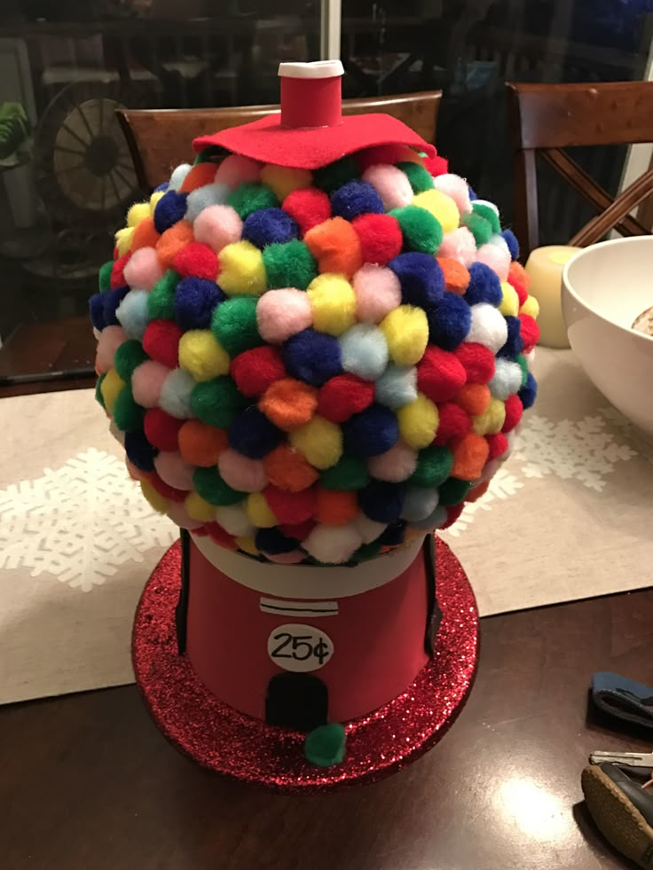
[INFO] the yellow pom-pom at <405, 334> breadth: 28 millimeters
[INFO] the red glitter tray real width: 199 millimeters
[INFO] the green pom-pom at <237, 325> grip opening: 28 millimeters
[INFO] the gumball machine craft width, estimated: 200 millimeters
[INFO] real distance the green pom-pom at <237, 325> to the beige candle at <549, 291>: 571 millimeters
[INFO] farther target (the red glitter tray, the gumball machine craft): the red glitter tray
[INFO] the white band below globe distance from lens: 646 millimeters
